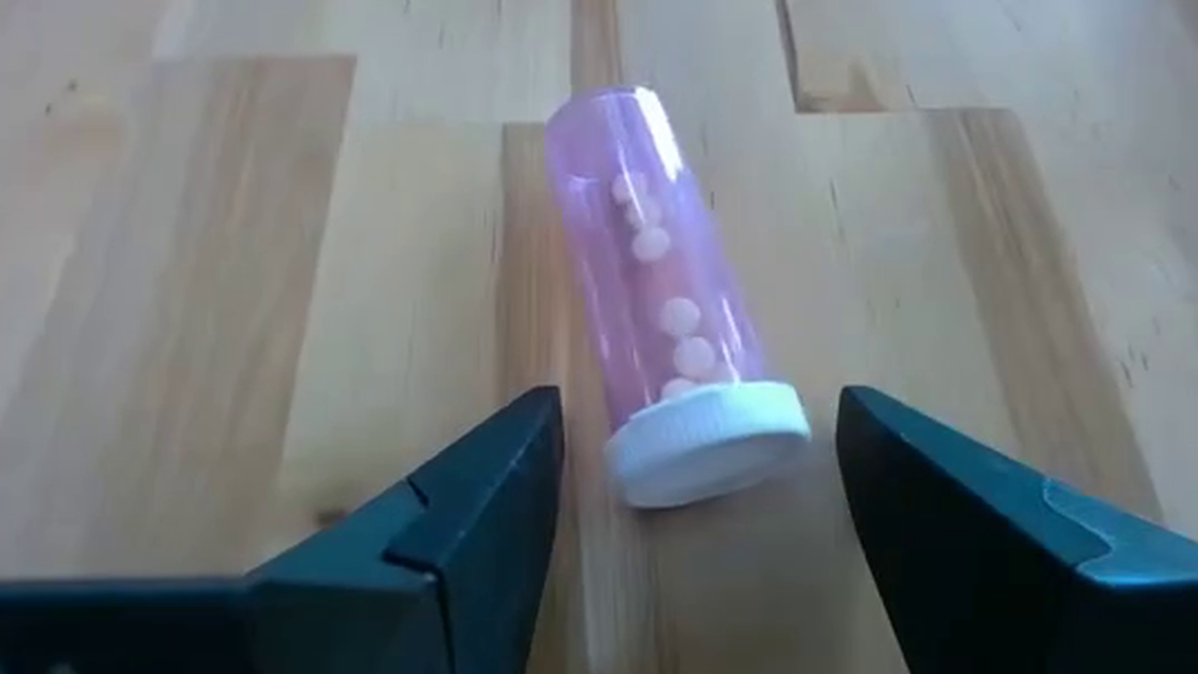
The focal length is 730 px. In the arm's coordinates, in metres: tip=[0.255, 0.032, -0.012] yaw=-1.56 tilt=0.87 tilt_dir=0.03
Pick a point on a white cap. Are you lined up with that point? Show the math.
White cap: pixel (708, 438)
Spot straight below the gripper: (720, 435)
Gap right in the picture ≈ -0.002 m
Gap up in the picture ≈ -0.006 m
Picture right, in the arm's axes = (cos(yaw), sin(yaw)) = (cos(-1.56), sin(-1.56)) = (0.011, -1.000)
Picture up, in the arm's axes = (-sin(yaw), cos(yaw)) = (1.000, 0.011)
Move = gap right × picture right + gap up × picture up = -0.002 × (0.011, -1.000) + (-0.006) × (1.000, 0.011) = (-0.006, 0.002) m
Target = tip + move = (0.255, 0.032) + (-0.006, 0.002) = (0.249, 0.034) m
Length of the move = √((-0.006)² + 0.002²) = 0.006 m
Lined up (within 0.02 m)? 0.006 < 0.02, so yes
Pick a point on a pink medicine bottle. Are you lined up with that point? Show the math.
Pink medicine bottle: pixel (652, 242)
Spot straight below the gripper: (720, 435)
Gap right in the picture ≈ -0.010 m
Gap up in the picture ≈ 0.029 m
Picture right, in the arm's axes = (cos(yaw), sin(yaw)) = (cos(-1.56), sin(-1.56)) = (0.011, -1.000)
Picture up, in the arm's axes = (-sin(yaw), cos(yaw)) = (1.000, 0.011)
Move = gap right × picture right + gap up × picture up = -0.010 × (0.011, -1.000) + 0.029 × (1.000, 0.011) = (0.029, 0.010) m
Target = tip + move = (0.255, 0.032) + (0.029, 0.010) = (0.284, 0.042) m
Length of the move = √(0.029² + 0.010²) = 0.031 m
Lined up (within 0.02 m)? 0.031 ≥ 0.02, so no
